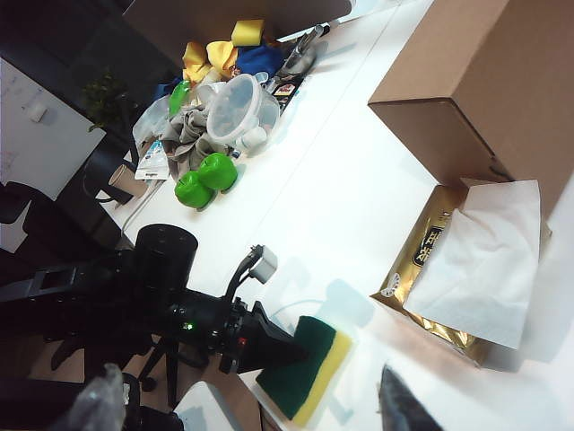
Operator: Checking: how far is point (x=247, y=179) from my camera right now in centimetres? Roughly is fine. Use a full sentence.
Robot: From where the picture was taken, point (x=247, y=179) is about 86 cm away.
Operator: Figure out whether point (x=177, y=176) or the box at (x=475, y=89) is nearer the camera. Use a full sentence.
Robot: Of the box at (x=475, y=89) and point (x=177, y=176), the one in front from the camera's view is the box at (x=475, y=89).
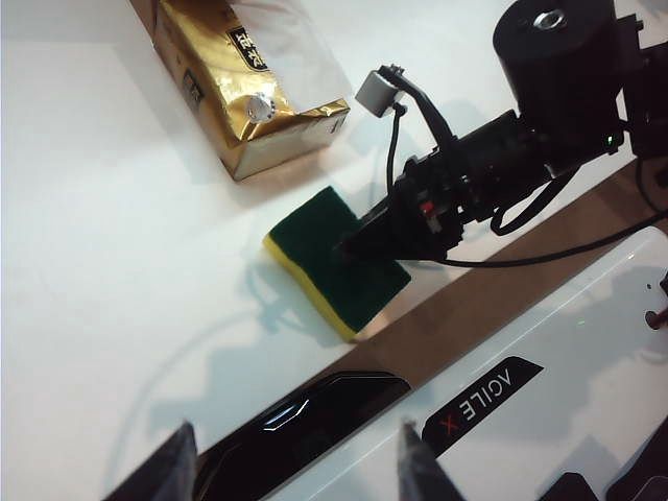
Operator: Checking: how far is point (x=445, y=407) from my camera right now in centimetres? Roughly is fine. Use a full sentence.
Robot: From where the picture was taken, point (x=445, y=407) is about 39 cm away.
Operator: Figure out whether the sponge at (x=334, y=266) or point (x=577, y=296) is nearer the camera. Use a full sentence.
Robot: Of point (x=577, y=296) and the sponge at (x=334, y=266), the one in front from the camera's view is the sponge at (x=334, y=266).
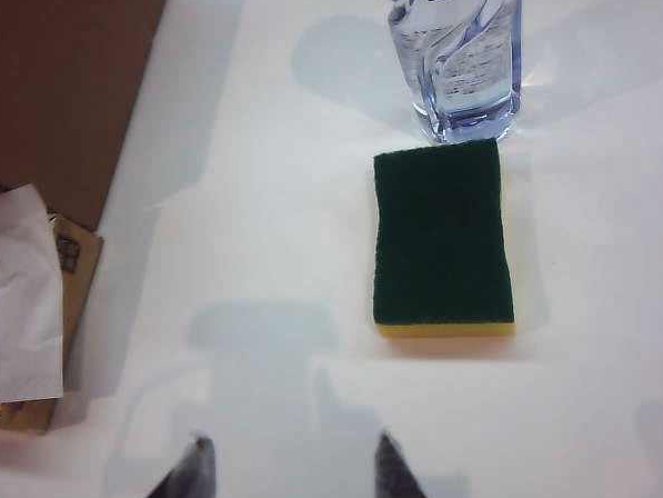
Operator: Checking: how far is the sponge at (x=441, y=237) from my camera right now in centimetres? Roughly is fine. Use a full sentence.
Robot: From where the picture was taken, the sponge at (x=441, y=237) is about 26 cm away.
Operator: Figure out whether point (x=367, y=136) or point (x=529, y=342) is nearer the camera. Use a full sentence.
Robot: Of point (x=529, y=342) and point (x=367, y=136), the one in front from the camera's view is point (x=529, y=342).
